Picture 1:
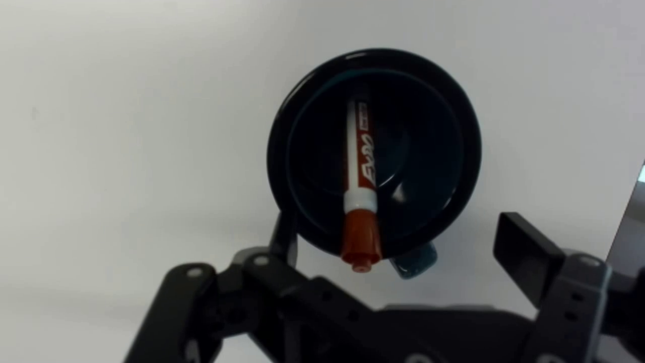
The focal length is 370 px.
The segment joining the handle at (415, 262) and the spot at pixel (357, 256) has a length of 5.2 centimetres.
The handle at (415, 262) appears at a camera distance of 20.4 centimetres.
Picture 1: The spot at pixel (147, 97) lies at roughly 24.3 centimetres from the camera.
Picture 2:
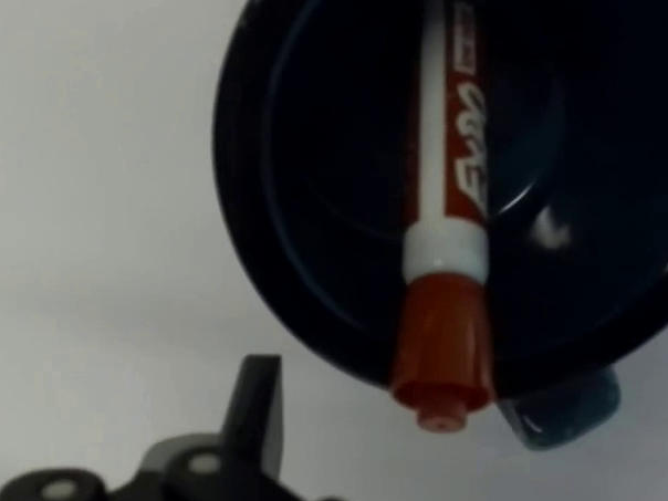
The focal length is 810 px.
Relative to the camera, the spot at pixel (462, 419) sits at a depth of 14.3 centimetres.
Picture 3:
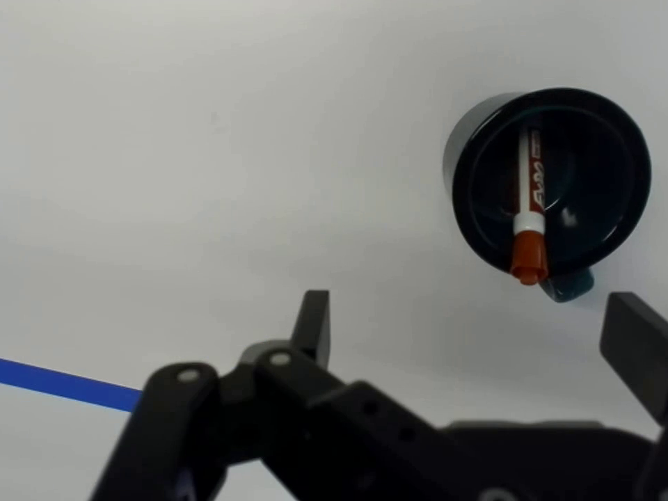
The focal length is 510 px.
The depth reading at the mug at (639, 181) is 25.6 centimetres.
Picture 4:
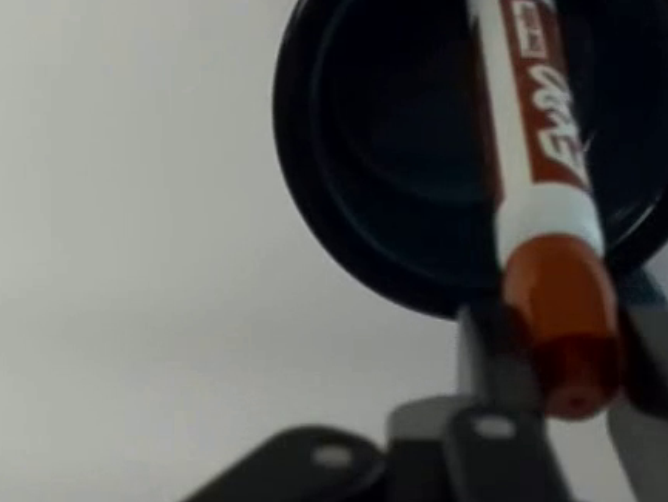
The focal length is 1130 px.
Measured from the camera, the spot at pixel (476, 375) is 15.1 centimetres away.
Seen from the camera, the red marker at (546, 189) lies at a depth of 18.5 centimetres.
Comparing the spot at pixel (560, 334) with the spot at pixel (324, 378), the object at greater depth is the spot at pixel (324, 378).
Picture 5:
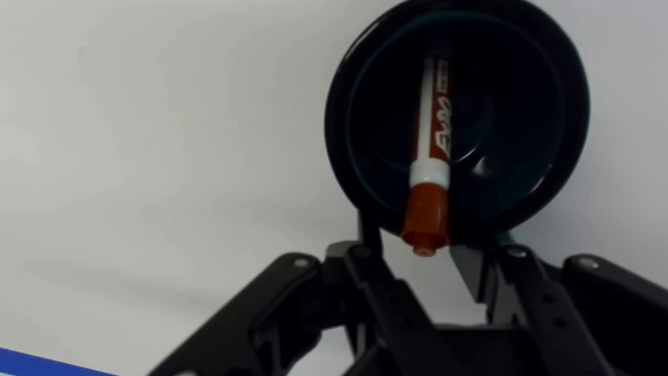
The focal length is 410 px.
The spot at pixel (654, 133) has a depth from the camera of 24.4 centimetres.
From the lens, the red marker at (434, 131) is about 17.8 centimetres away.
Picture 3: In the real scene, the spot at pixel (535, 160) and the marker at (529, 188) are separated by 2.1 centimetres, point to point.
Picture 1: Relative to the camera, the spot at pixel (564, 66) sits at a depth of 26.3 centimetres.
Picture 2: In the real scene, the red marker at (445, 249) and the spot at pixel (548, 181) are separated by 8.2 centimetres, point to point.
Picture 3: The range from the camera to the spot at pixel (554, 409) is 40.7 centimetres.
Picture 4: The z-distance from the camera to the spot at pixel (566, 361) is 16.0 centimetres.
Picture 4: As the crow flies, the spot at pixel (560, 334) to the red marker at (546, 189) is 3.3 centimetres.
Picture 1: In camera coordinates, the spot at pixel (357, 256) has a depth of 16.8 centimetres.
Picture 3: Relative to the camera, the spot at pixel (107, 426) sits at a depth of 44.7 centimetres.
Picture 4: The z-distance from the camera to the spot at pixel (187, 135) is 34.5 centimetres.
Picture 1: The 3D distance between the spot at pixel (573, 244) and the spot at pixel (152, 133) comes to 33.1 centimetres.
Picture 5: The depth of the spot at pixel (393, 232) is 17.5 centimetres.
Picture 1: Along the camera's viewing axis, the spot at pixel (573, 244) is 29.9 centimetres out.
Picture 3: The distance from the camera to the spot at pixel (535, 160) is 28.9 centimetres.
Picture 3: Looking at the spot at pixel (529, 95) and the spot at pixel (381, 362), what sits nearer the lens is the spot at pixel (529, 95).
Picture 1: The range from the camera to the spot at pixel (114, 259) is 26.7 centimetres.
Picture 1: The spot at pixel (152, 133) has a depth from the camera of 24.9 centimetres.
